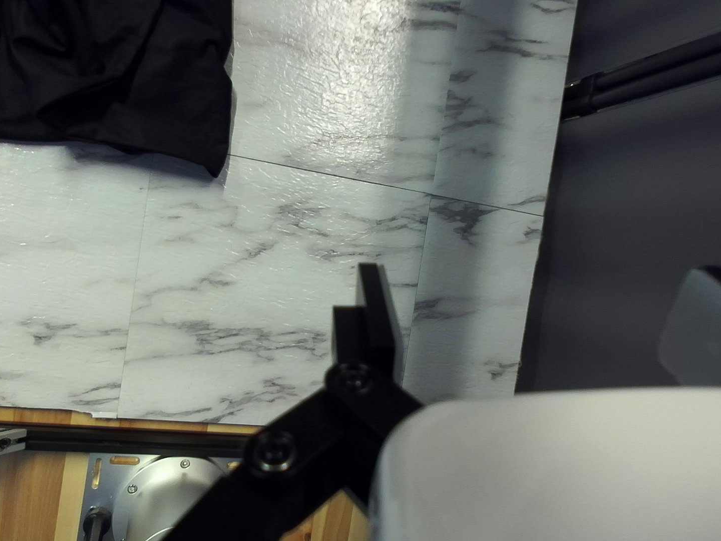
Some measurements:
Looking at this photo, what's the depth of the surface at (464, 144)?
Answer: The depth is 0.625m.
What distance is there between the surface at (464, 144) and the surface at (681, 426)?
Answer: 0.576m
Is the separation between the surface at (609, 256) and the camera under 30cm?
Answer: Nope.
